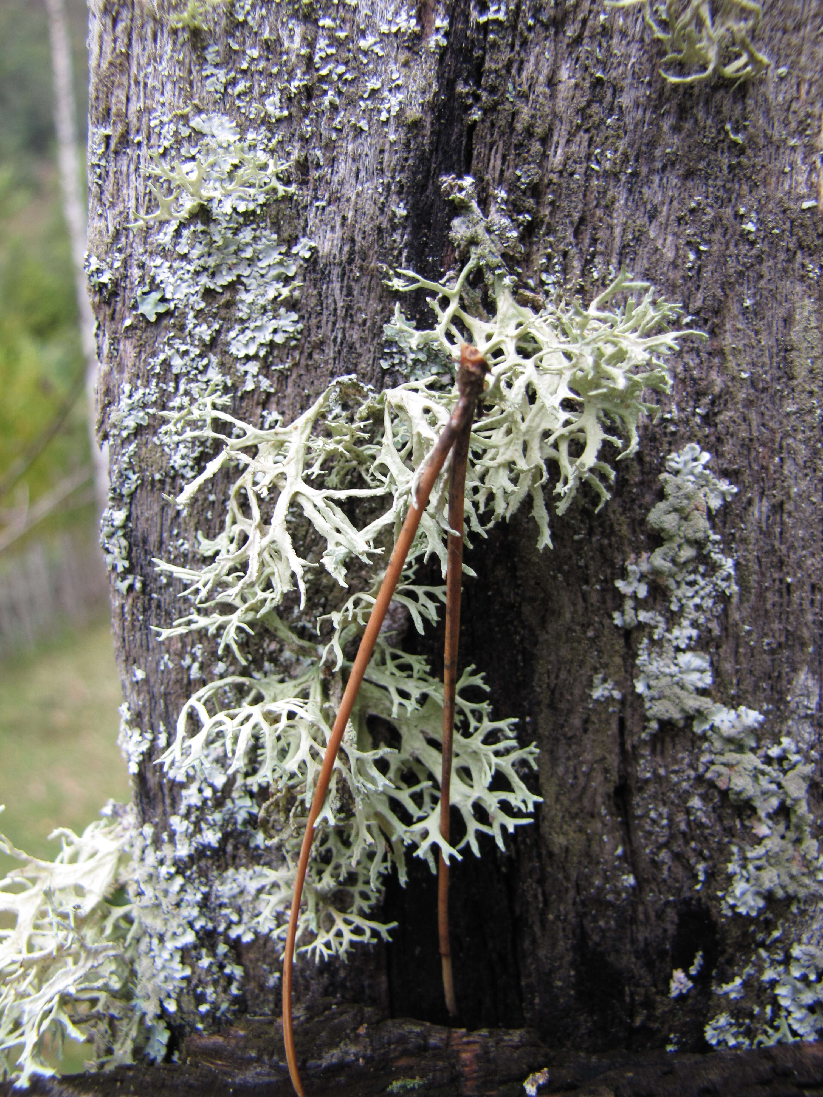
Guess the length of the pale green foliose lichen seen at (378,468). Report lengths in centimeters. 8.5
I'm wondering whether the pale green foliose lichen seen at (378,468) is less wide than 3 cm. No.
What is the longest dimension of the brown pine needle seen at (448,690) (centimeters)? 7.5
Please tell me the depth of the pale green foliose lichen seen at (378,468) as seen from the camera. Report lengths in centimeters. 10.1
